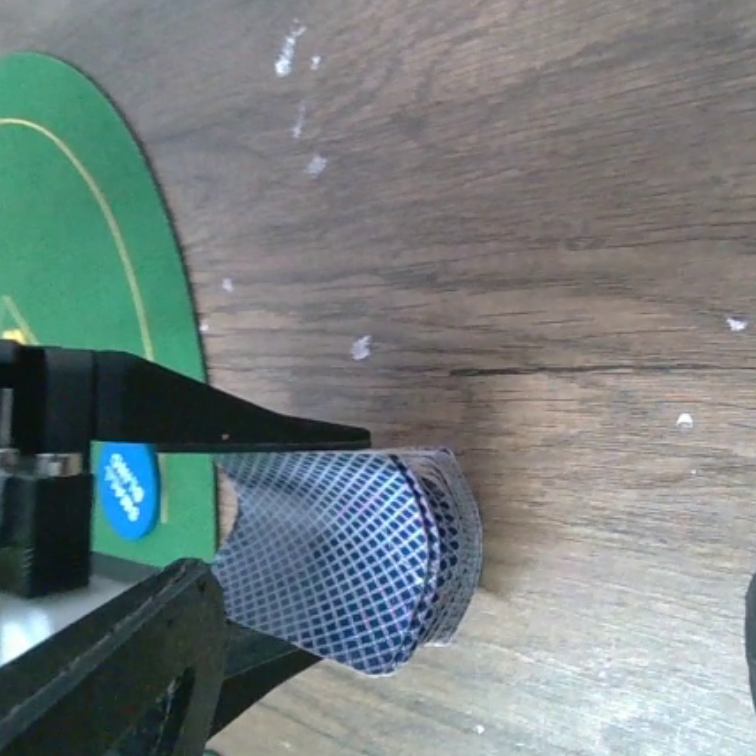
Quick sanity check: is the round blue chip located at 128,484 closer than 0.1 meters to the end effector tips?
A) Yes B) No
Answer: B
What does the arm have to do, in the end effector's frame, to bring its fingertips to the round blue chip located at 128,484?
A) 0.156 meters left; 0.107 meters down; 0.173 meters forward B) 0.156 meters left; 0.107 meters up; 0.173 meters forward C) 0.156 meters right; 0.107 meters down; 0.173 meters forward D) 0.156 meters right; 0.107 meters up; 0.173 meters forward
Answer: A
